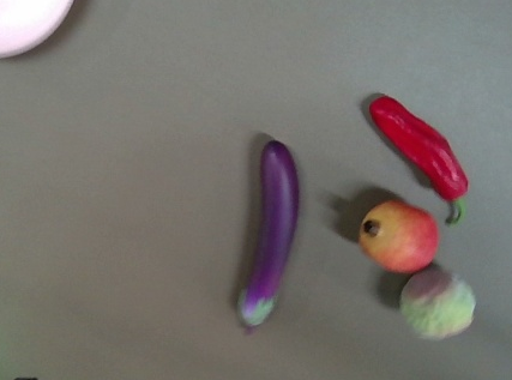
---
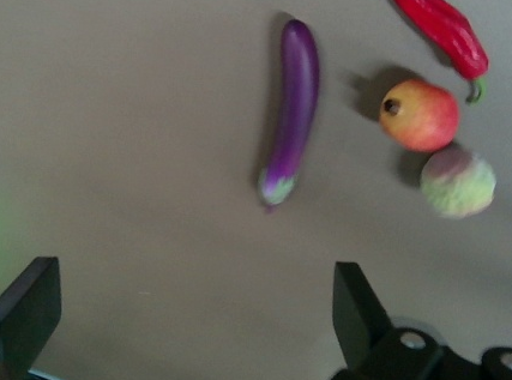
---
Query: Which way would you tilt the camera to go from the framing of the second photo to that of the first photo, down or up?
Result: Up
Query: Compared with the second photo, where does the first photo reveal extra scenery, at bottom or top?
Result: Top
